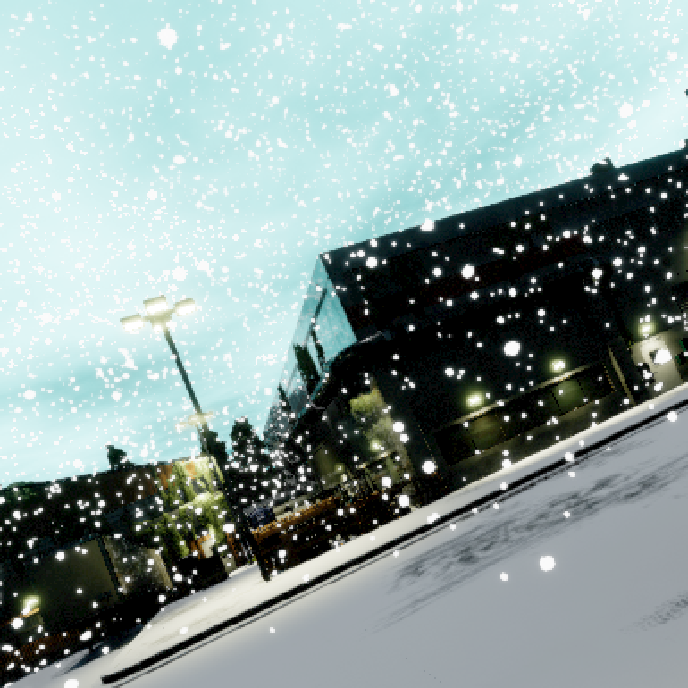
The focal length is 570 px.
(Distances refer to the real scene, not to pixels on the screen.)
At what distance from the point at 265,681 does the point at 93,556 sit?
15.9 metres

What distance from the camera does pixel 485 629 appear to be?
19.6 ft

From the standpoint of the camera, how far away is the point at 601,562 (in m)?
6.50

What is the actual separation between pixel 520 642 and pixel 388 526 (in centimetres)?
1426

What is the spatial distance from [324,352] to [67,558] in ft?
47.4

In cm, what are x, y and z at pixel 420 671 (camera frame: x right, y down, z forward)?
(82, 348, 559)

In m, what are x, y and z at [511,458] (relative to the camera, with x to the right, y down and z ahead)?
(7.14, 4.89, 23.15)

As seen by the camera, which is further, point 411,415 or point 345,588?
point 411,415

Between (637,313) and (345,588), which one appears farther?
(637,313)

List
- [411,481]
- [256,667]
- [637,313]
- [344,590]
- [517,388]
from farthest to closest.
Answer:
1. [637,313]
2. [517,388]
3. [411,481]
4. [344,590]
5. [256,667]

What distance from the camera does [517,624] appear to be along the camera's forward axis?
18.7ft

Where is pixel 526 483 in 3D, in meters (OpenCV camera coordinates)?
(5.42, 4.15, 16.08)

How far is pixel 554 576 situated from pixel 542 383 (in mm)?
18803

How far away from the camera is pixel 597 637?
15.0 feet

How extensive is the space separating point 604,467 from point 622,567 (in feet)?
26.6

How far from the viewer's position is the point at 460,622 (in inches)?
258

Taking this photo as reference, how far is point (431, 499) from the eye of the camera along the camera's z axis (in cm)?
2175

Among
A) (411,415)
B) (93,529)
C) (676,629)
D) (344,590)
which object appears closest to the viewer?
(676,629)

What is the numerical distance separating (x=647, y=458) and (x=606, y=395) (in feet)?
45.5

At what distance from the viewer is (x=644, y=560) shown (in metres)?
5.94

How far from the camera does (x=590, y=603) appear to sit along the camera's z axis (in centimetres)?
538

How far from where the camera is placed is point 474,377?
78.7 feet
